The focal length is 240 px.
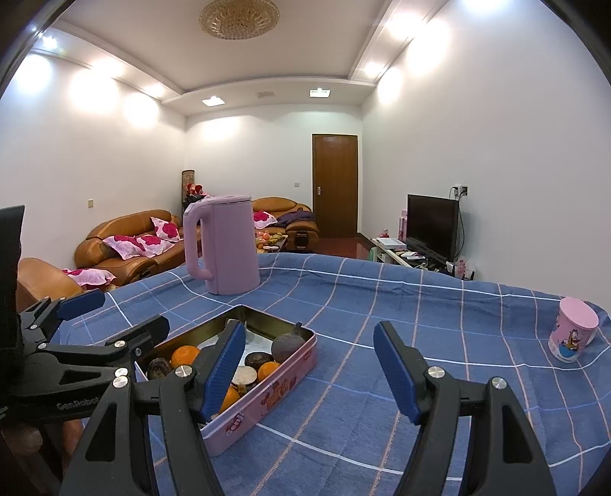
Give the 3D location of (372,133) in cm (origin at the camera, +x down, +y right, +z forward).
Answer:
(-213.7, 106.2, 337.0)

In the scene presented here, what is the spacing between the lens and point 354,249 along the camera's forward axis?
12.299ft

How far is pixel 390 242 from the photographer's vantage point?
7.226 feet

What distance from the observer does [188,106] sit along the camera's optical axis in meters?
3.27

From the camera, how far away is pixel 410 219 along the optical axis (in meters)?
2.05

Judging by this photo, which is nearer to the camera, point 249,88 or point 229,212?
point 229,212

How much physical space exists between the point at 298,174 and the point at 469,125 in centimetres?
337.3

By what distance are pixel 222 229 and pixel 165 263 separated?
2.06m

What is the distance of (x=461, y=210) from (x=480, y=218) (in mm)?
226

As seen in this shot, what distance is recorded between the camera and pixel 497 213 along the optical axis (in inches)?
41.75

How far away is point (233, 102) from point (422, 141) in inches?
139.72

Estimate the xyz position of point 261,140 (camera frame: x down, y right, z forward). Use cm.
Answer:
(-232.4, -88.4, 396.6)

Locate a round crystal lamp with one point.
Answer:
(239, 18)

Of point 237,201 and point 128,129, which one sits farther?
point 128,129

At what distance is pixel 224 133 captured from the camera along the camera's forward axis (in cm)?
388.3

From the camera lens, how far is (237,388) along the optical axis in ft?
0.73

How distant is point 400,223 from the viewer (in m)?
2.34

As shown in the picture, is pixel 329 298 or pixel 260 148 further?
pixel 260 148
